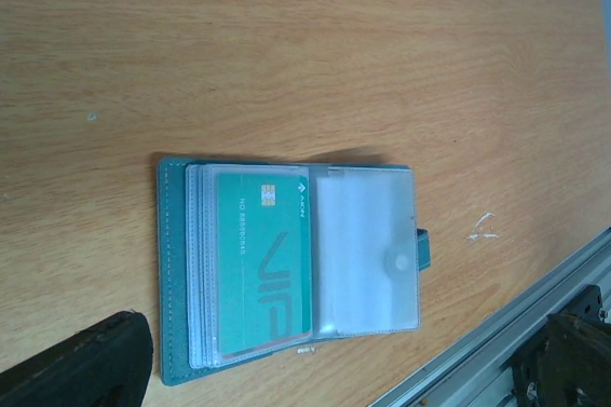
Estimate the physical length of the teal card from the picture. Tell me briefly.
The longest side of the teal card is approximately 87 millimeters.

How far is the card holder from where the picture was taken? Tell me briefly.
The card holder sits 245 millimeters from the camera.

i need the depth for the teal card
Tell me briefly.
In camera coordinates, the teal card has a depth of 213 millimeters.

